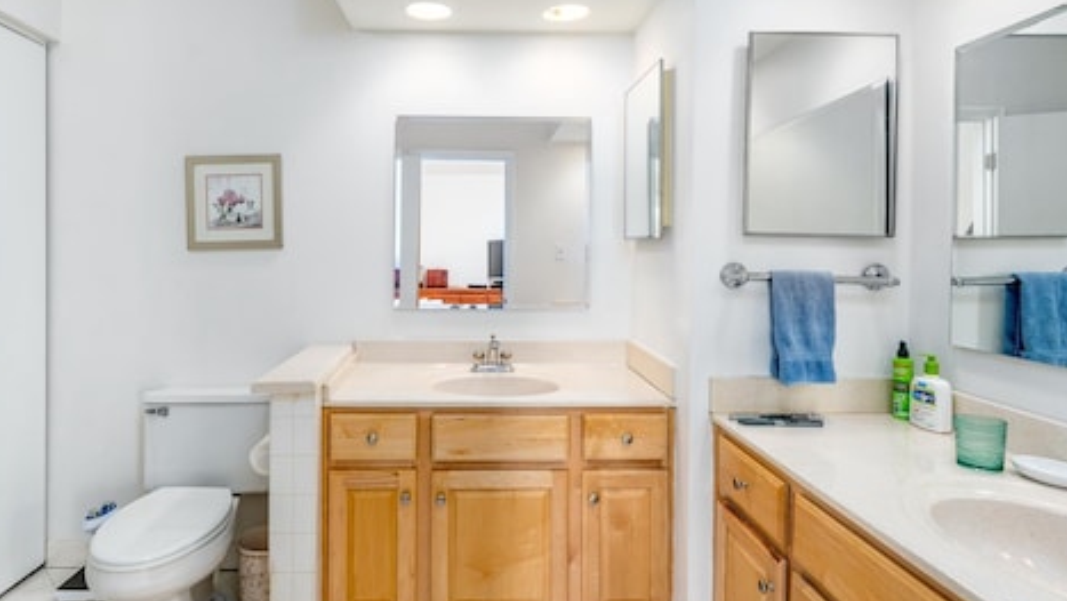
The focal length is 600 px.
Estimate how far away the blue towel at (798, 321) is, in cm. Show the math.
Endpoints: (802, 271), (803, 385)
Actual size ≈ 32.5 cm
Size in the image = sqrt((803 - 802)^2 + (385 - 271)^2) = 114 px
Distance = focal length * actual size / size in the image = 600 * 32.5 / 114 = 171.1 cm
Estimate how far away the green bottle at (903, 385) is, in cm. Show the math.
Endpoints: (905, 341), (897, 418)
Actual size ≈ 22.0 cm
Size in the image = sqrt((905 - 897)^2 + (418 - 341)^2) = 77 px
Distance = focal length * actual size / size in the image = 600 * 22.0 / 77 = 171.4 cm
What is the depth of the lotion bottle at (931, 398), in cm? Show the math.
Endpoints: (933, 355), (931, 432)
Actual size ≈ 20.1 cm
Size in the image = sqrt((933 - 931)^2 + (432 - 355)^2) = 77 px
Distance = focal length * actual size / size in the image = 600 * 20.1 / 77 = 156.6 cm
